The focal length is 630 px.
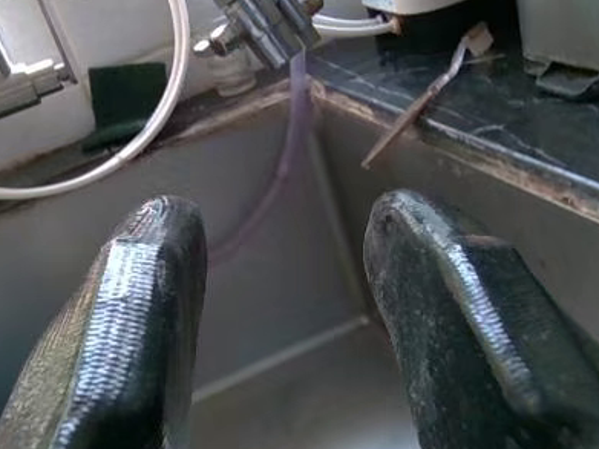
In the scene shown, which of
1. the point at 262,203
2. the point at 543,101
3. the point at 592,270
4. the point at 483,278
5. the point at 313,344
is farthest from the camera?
the point at 313,344

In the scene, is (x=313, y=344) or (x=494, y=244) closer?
(x=494, y=244)

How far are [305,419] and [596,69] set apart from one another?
31.4 centimetres

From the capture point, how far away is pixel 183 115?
451mm

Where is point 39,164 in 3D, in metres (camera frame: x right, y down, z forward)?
(-0.197, -0.045, 0.444)

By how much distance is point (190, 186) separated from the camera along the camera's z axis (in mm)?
450

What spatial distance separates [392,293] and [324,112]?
0.352 metres

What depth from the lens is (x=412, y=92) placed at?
1.158 ft

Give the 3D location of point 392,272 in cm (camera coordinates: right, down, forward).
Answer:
(1.4, 0.7, 9.4)

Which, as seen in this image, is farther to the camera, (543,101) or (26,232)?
(26,232)

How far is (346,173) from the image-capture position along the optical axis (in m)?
0.441

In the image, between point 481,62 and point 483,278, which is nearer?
point 483,278

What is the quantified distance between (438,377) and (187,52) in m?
0.401

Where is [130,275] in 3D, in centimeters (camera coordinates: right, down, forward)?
(-1.9, 0.6, 6.8)

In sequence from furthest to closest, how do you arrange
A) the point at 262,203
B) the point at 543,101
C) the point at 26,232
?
the point at 262,203 → the point at 26,232 → the point at 543,101

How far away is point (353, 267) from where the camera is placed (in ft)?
1.674

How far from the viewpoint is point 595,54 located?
276 mm

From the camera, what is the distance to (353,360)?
509 mm

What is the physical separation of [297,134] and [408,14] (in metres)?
0.119

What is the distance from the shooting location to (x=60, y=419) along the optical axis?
2.17 inches

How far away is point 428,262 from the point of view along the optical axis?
7.8 centimetres

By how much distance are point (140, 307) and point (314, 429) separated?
0.420 metres

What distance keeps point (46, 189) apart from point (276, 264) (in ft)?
0.614
